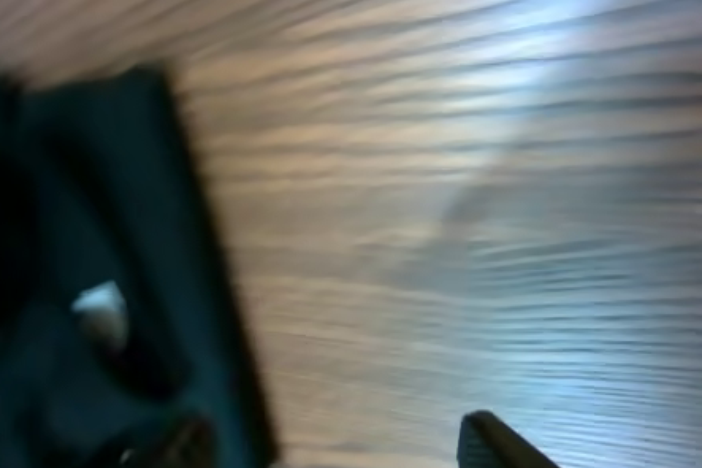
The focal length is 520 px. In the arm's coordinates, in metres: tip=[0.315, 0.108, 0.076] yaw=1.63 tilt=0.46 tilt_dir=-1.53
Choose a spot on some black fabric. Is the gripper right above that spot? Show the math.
Black fabric: at (18, 195)
Where the gripper would land: (456, 259)
Gap right in the picture ≈ -0.195 m
Gap up in the picture ≈ -0.002 m
Picture right, in the arm's axes = (cos(yaw), sin(yaw)) = (cos(1.63), sin(1.63)) = (-0.059, 0.998)
Picture up, in the arm's axes = (-sin(yaw), cos(yaw)) = (-0.998, -0.059)
Move = gap right × picture right + gap up × picture up = -0.195 × (-0.059, 0.998) + (-0.002) × (-0.998, -0.059) = (0.014, -0.194) m
Target = tip + move = (0.315, 0.108) + (0.014, -0.194) = (0.329, -0.086) m
Distance to move = √(0.014² + (-0.194)²) = 0.195 m
Lined up (within 0.02 m)? 0.195 ≥ 0.02, so no
